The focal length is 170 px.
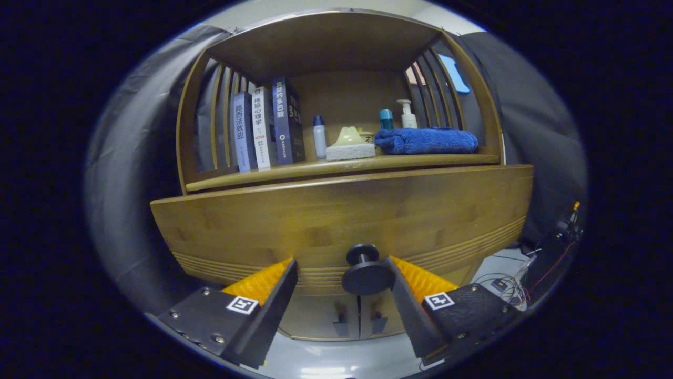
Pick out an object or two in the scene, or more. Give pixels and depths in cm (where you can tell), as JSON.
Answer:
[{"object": "folded blue towel", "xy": [426, 141], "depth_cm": 23.5}, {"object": "countertop", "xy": [294, 169]}, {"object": "small bottle", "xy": [319, 137], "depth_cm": 42.4}, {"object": "pump bottle", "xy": [408, 115], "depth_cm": 41.2}]

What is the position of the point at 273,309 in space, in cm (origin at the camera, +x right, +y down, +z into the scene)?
(-3.9, 7.6, 7.5)

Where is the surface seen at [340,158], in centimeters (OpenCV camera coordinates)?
(0.2, -5.9, 22.8)

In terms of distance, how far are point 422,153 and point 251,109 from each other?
413 mm

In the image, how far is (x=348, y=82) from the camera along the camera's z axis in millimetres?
453

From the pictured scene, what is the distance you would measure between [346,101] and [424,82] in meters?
0.27

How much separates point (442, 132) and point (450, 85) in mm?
175

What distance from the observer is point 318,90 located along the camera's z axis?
46.2 cm

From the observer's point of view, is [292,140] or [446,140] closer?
[446,140]

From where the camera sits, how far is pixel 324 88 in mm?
460

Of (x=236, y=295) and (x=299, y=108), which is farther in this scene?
(x=299, y=108)

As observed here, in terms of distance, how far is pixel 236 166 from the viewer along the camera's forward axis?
0.37 m

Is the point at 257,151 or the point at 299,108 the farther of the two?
the point at 299,108

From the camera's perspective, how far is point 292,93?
38.1 centimetres

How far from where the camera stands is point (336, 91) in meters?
0.46

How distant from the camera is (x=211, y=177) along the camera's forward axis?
0.27m

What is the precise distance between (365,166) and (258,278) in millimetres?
160

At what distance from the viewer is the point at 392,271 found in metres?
0.12
